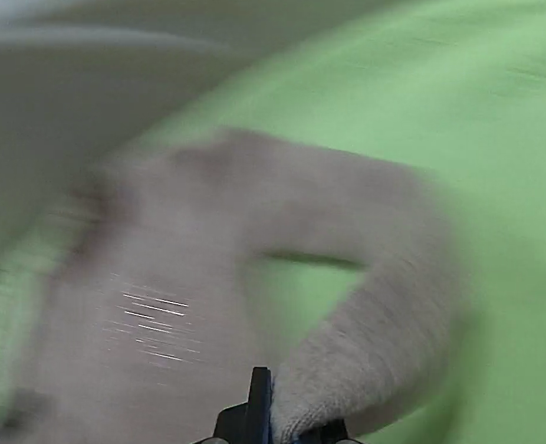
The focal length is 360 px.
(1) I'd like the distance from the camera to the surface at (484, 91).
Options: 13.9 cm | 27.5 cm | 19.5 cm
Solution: 27.5 cm
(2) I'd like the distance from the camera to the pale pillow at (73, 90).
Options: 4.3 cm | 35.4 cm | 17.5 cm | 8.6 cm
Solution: 35.4 cm
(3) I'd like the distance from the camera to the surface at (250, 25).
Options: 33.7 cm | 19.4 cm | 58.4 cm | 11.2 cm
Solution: 33.7 cm
